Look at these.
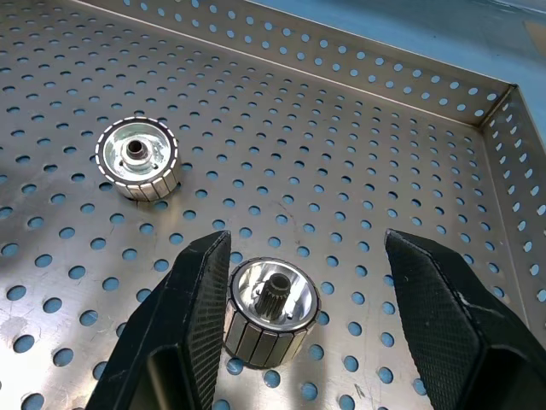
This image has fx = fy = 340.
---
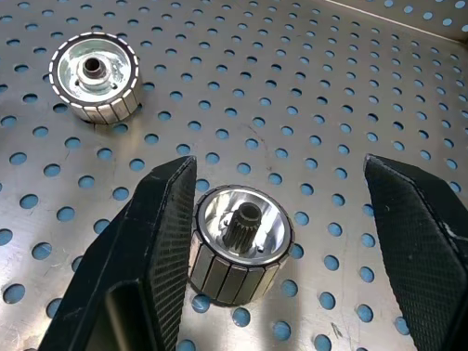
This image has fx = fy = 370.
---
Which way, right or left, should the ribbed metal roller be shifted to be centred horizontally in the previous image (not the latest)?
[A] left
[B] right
B
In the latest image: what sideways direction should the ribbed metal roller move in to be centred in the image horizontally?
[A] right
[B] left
A
